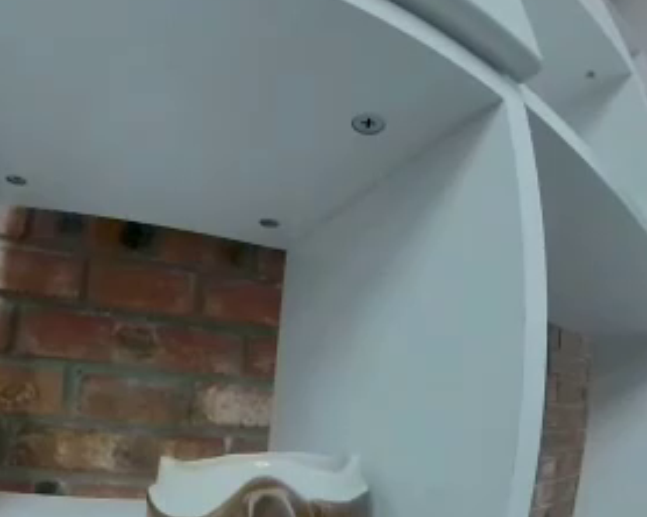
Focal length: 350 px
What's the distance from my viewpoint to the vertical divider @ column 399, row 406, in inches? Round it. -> 6 inches
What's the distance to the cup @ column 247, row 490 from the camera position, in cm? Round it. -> 10 centimeters
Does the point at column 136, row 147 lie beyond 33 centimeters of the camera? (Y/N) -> N
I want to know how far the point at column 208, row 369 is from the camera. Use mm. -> 353 millimeters
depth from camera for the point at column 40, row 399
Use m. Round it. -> 0.26 meters
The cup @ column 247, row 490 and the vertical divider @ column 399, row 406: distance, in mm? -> 80 millimeters
